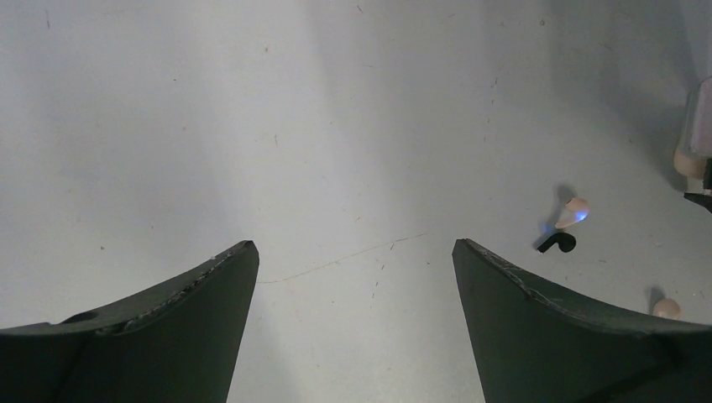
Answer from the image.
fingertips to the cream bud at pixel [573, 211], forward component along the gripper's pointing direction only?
Looks like 4.2 in.
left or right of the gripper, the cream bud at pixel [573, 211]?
Hmm, right.
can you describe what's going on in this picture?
two dark gripper fingers reach in from the bottom over a mostly empty, scuffed pale grey surface. on the right there are a few small objects, including a black one that looks like an earbud and a couple of beige ones, and something bigger is cut off at the right edge.
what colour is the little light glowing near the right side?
blue
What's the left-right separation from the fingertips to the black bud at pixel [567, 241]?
Around 7.1 in to the right.
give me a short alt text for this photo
a gripper's open fingers over a scuffed pale surface with a few small bud-like items off to the right.
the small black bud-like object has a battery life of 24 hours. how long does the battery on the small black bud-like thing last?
its battery lasts 24 hours.
